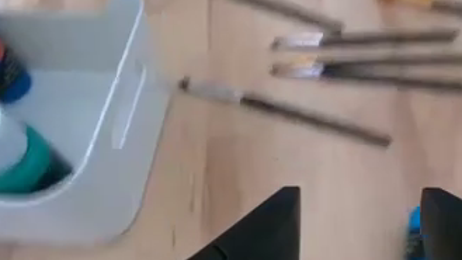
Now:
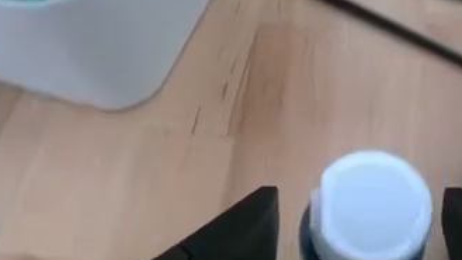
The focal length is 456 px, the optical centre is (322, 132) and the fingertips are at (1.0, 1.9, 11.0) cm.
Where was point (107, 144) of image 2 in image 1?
out of view
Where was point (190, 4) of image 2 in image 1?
[148, 140]
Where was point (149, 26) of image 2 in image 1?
[122, 176]
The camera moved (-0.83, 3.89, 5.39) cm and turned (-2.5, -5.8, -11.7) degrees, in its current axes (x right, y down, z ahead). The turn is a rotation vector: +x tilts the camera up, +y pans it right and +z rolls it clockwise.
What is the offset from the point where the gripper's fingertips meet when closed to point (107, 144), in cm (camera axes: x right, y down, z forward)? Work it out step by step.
In image 1: out of view, so can't triangulate
Depth by eye ≈ 21.4 cm
Right of the camera = (x - centre x) * depth / focal length = (107 - 322) * 21.4 / 456 = -10.1 cm
Down from the camera = (y - centre y) * depth / focal length = (144 - 132) * 21.4 / 456 = 0.6 cm
Offset = (right, down, depth) - fingertips = (-10.1, 0.6, 21.4) - (1.0, 1.9, 11.0) = (-11.1, -1.3, 10.4) cm
Between the fingers? no
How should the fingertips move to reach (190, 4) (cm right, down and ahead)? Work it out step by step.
In image 1: (148, 140)
Lens distortion: small
With the camera's turn undone = (148, 140) rotated by (2.5, 5.8, 11.7) degrees = (202, 91)
Disparity in y = 91 - 4 = 87 px
Pixels from centre = 91 - 132 = -41 px
Depth = (focal length * move down - pixels from centre * move ahead) / disparity = (456 * 3.89 - (-41) * 5.39) / 87 = (1773.84 - (-220.99)) / 87 = 1994.83 / 87 = 22.9 cm
Right of the camera = (x - centre x) * depth / focal length = (190 - 322) * 22.9 / 456 = -6.6 cm
Down from the camera = (y - centre y) * depth / focal length = (4 - 132) * 22.9 / 456 = -6.4 cm
Offset = (right, down, depth) - fingertips = (-6.6, -6.4, 22.9) - (1.0, 1.9, 11.0) = (-7.6, -8.3, 11.9) cm
Between the fingers? no
